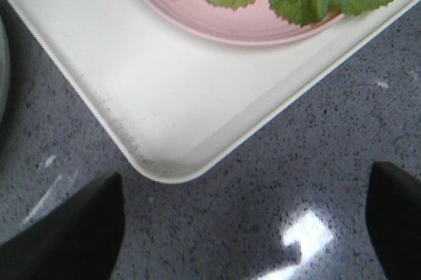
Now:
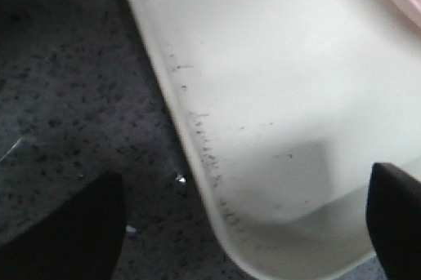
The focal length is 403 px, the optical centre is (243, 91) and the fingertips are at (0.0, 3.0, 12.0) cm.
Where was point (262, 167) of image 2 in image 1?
[160, 134]
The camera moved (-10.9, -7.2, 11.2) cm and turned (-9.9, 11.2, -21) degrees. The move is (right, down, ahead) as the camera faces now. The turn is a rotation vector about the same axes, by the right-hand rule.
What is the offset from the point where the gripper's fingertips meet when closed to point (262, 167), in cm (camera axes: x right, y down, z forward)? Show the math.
Match in image 1: (160, 134)
Lens distortion: small
Corrected for the turn = (160, 134) rotated by (9.9, -11.2, 21) degrees = (77, 16)
Parallax in x = 77 - 262 = -185 px
Pixels from centre = 77 - 243 = -166 px
Depth = (focal length * move right - pixels from centre * move ahead) / parallax = (403 * (-10.9) - (-166) * 11.2) / (-185) = (-4392.7 - (-1859.2)) / (-185) = -2533.5 / (-185) = 13.7 cm
Right of the camera = (x - centre x) * depth / focal length = (262 - 243) * 13.7 / 403 = 0.6 cm
Down from the camera = (y - centre y) * depth / focal length = (167 - 91) * 13.7 / 403 = 2.6 cm
From the fingertips = (right, down, depth) - fingertips = (0.6, 2.6, 13.7) - (0.0, 3.0, 12.0) = (0.6, -0.4, 1.7) cm
Between the fingers? no
